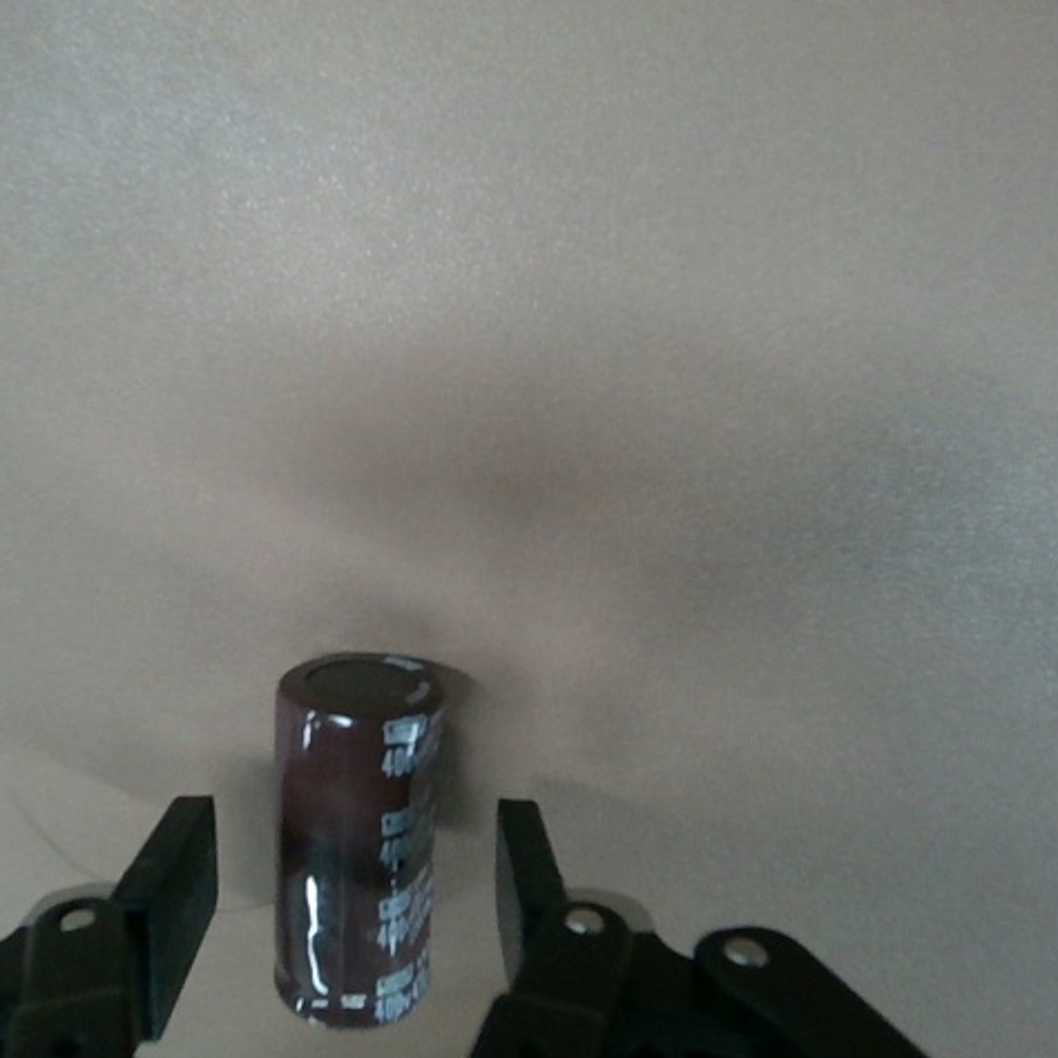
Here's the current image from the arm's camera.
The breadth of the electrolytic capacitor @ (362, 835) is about 2.7 centimeters.
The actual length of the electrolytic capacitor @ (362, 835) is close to 6.5 centimeters.
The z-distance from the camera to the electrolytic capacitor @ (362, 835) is 14.3 centimeters.
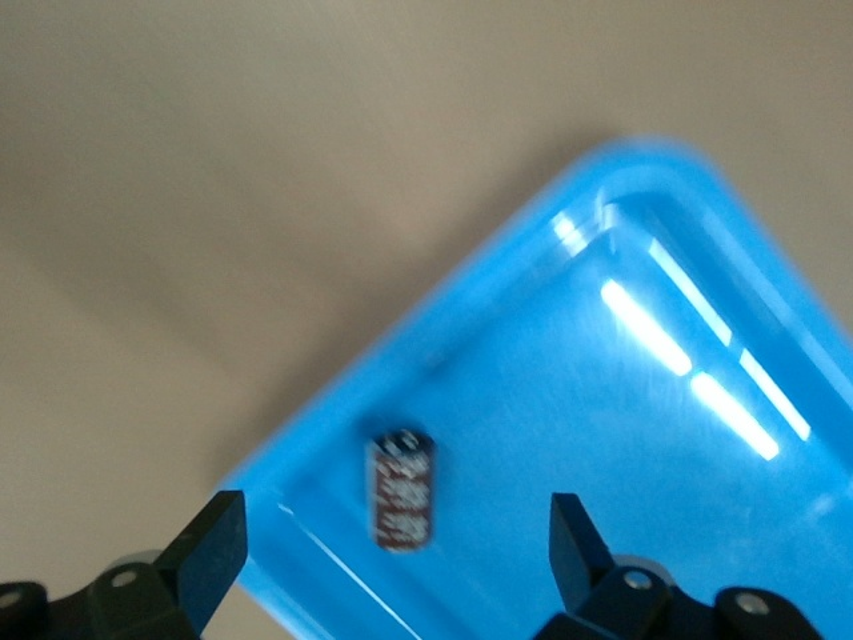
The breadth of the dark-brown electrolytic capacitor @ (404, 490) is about 2.6 centimeters.
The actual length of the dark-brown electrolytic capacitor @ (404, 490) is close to 5.2 centimeters.
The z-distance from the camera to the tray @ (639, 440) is 23.3 centimeters.
